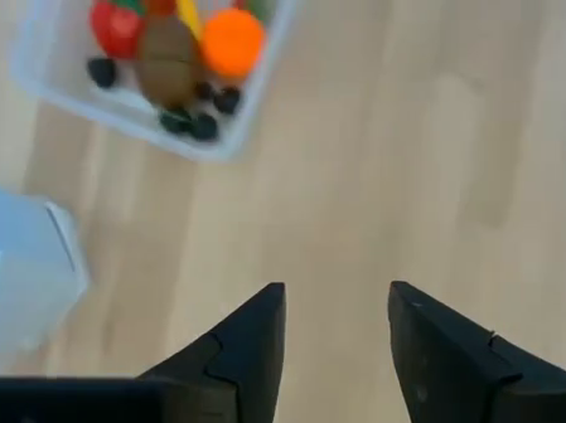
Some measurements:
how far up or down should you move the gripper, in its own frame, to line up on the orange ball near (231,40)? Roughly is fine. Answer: Up: 9 centimetres
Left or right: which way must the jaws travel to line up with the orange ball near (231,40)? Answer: Left
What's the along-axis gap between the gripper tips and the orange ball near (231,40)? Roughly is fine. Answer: About 26 centimetres
